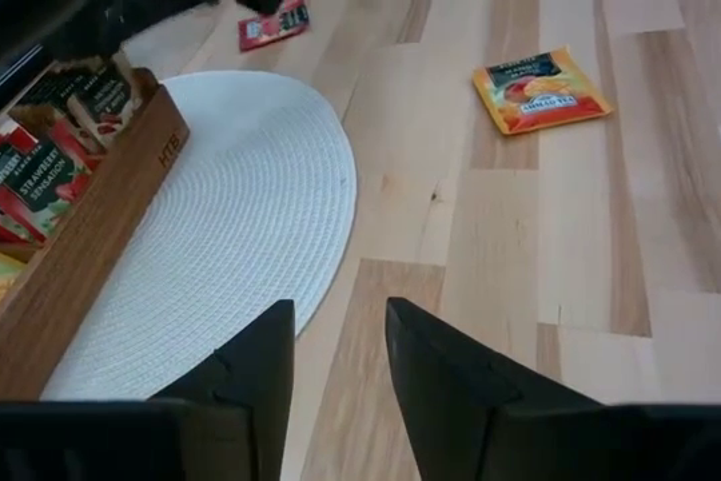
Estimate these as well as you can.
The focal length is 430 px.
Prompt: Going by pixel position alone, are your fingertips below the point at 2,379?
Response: No

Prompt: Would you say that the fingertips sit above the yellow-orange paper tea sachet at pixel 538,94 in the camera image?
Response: No

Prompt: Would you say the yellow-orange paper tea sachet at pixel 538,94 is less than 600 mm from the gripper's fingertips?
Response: Yes

